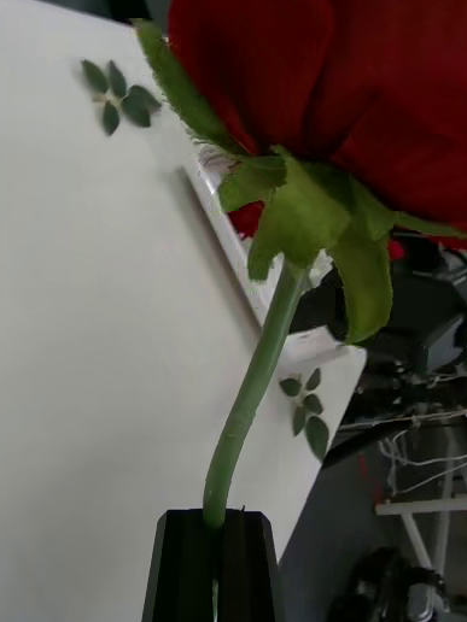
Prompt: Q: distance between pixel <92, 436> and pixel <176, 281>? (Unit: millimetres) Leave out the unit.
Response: 230

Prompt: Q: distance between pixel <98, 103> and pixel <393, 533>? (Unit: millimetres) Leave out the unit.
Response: 2920

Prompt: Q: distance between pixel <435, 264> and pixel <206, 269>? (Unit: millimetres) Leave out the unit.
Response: 351

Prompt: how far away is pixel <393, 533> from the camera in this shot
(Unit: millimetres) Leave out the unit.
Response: 2793

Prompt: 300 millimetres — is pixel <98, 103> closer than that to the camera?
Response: no

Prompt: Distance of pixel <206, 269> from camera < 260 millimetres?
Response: no

